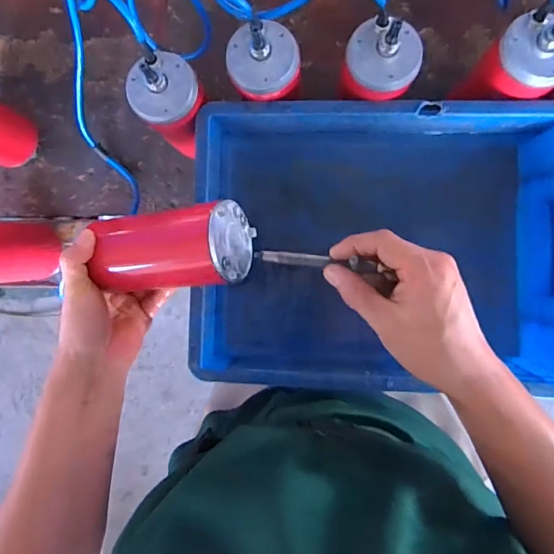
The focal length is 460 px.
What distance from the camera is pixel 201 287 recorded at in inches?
19.22

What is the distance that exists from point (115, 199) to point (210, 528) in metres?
0.48

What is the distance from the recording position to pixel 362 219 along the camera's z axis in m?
0.60

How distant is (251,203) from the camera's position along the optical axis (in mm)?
588

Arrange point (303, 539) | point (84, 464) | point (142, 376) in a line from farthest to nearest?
point (142, 376)
point (84, 464)
point (303, 539)

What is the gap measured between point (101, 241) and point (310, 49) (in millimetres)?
391

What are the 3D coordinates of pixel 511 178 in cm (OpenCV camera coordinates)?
(29.2, -12.6, 56.4)

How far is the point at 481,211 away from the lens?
1.799 feet

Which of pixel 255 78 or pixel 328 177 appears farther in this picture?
pixel 328 177

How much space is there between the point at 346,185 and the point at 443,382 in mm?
317

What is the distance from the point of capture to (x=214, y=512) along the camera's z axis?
0.32 metres

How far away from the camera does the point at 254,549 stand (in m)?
0.28

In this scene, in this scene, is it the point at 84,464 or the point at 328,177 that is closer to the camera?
the point at 84,464

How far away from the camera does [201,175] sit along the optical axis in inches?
19.02

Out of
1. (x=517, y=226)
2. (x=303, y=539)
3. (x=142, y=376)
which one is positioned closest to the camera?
(x=303, y=539)

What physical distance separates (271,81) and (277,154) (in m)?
0.13

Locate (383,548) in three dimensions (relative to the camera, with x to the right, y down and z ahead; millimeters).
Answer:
(62, 155, 283)

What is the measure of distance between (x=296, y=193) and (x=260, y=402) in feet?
0.87

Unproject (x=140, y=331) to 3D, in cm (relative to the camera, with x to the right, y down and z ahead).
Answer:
(-14.5, 5.4, 49.0)

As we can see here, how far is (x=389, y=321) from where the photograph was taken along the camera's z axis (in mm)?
363

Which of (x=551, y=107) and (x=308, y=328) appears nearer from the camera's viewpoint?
(x=551, y=107)

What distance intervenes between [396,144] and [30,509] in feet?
1.73

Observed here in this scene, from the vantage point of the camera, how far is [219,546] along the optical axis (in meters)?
0.29
